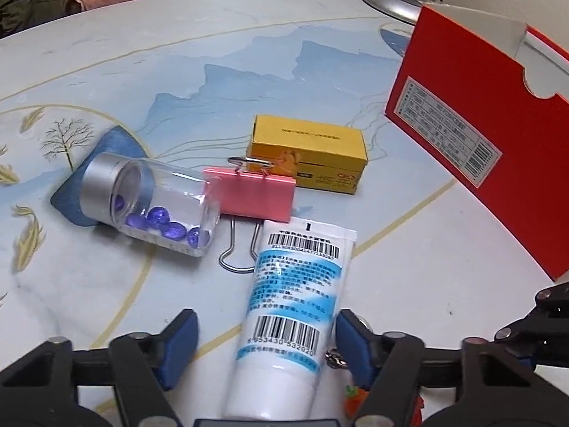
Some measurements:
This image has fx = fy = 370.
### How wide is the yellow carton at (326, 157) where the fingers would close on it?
4.2 centimetres

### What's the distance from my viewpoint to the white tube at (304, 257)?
18.1 centimetres

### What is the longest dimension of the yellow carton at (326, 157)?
7.2 centimetres

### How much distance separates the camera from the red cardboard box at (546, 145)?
19.2 centimetres

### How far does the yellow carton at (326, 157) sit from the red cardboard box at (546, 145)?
15.5 centimetres

